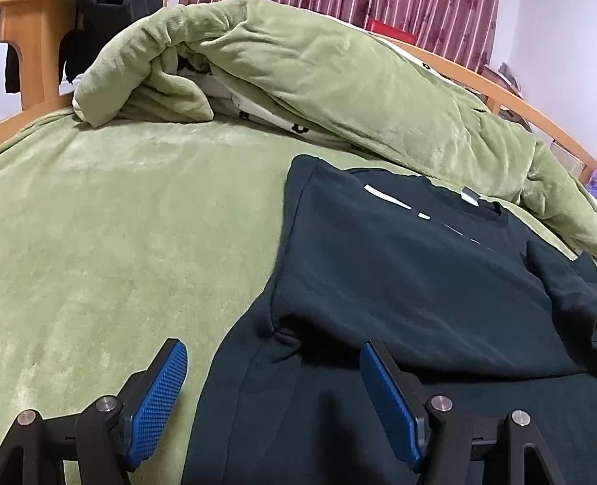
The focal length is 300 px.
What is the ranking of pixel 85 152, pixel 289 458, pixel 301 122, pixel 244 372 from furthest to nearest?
pixel 301 122 → pixel 85 152 → pixel 244 372 → pixel 289 458

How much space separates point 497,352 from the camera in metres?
0.18

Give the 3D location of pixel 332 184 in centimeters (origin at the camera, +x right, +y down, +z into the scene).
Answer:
(3.6, -6.0, 30.5)

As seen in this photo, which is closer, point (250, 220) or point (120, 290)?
point (120, 290)

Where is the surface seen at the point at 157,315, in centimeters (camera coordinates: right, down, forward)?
(-8.6, 4.4, 16.4)

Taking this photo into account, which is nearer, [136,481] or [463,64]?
[136,481]

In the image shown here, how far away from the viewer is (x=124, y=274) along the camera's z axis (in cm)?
18.3

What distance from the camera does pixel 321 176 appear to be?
31.2cm

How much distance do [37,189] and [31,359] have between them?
24.0cm

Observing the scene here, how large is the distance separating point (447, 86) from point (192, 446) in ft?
2.74

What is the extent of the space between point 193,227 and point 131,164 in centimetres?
16.4

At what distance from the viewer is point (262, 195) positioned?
0.30 metres

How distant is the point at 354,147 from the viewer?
481 mm

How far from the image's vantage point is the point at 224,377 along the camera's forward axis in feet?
0.41

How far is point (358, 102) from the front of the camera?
17.85 inches

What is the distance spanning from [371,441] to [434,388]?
2.35 inches

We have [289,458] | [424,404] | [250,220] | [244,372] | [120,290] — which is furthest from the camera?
[250,220]

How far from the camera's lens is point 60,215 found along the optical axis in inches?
8.63

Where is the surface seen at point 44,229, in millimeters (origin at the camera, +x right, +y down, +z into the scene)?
(-230, -17, 200)

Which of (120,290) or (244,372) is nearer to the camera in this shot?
(244,372)

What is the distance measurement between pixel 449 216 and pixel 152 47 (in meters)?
0.50

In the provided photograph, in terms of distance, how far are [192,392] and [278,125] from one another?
17.24 inches

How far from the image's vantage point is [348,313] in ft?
0.55
